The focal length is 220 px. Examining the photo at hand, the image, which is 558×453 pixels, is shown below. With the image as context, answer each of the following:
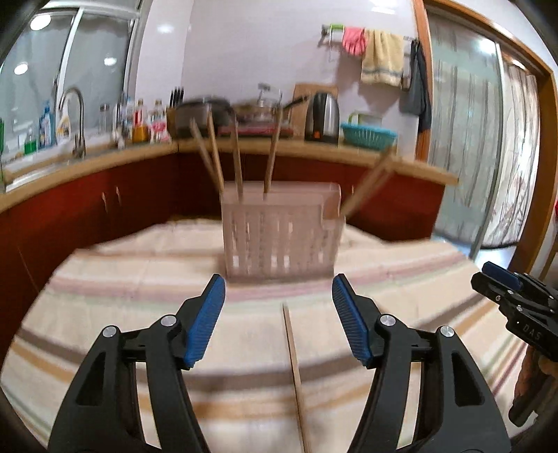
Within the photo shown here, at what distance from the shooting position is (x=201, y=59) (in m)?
1.193

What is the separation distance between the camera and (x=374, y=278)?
35.8cm

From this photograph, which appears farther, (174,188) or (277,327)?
(174,188)

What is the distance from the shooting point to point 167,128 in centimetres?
103.3

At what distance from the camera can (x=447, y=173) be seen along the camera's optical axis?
55.2 centimetres

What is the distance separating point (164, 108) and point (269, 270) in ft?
4.116

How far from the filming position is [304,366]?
20.7 cm

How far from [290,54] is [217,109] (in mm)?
600

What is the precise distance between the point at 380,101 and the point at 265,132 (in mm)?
712

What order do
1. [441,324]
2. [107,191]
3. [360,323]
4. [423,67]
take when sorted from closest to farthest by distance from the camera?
[360,323] → [441,324] → [107,191] → [423,67]

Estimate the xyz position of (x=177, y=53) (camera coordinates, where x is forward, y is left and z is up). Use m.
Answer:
(1.145, 0.802, 1.354)

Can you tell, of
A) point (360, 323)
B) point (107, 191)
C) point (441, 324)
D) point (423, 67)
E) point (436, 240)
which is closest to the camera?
point (360, 323)

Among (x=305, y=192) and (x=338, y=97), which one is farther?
(x=338, y=97)

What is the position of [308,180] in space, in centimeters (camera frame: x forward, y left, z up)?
(72.4, -9.8, 15.4)

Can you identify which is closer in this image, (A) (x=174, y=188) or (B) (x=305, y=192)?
(B) (x=305, y=192)

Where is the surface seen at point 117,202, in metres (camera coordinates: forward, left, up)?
(0.613, 0.582, 0.082)

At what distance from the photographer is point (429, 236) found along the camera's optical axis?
65.1cm

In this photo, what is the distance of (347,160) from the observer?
645 mm

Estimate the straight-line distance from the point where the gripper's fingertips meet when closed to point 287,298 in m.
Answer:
0.196

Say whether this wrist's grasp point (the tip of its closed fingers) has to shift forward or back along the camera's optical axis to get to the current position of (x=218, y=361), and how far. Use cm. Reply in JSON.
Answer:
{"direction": "forward", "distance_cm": 7.4}

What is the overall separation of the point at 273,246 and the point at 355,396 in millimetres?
227

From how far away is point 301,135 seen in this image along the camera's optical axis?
3.731ft

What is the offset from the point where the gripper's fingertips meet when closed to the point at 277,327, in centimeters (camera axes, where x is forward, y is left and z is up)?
(12.9, 0.2, -9.9)

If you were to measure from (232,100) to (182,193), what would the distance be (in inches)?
30.15

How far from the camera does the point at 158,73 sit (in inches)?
42.48

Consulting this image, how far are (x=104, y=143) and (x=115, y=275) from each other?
1.079 metres

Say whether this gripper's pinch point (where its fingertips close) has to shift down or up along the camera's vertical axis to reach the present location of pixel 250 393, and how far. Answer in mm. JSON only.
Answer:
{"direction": "down", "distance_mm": 140}
